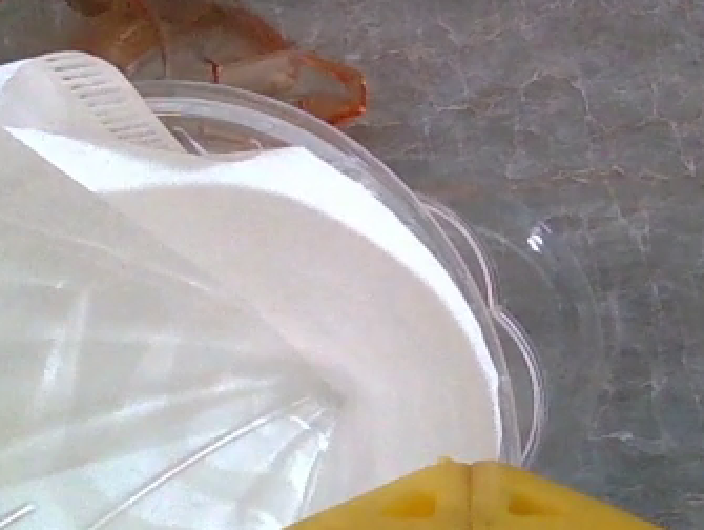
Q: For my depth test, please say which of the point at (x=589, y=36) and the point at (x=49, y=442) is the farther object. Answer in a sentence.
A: The more distant is the point at (x=589, y=36).
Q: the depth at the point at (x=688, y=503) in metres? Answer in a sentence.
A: It's 0.269 metres away.
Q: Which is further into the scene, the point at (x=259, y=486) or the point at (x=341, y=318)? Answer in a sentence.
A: The point at (x=259, y=486) is the more distant one.
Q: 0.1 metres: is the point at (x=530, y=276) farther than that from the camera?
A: Yes
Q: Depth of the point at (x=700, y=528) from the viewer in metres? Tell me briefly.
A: Roughly 0.267 metres from the viewpoint.
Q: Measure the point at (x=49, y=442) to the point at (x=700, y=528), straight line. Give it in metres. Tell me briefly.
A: Around 0.212 metres, point to point.
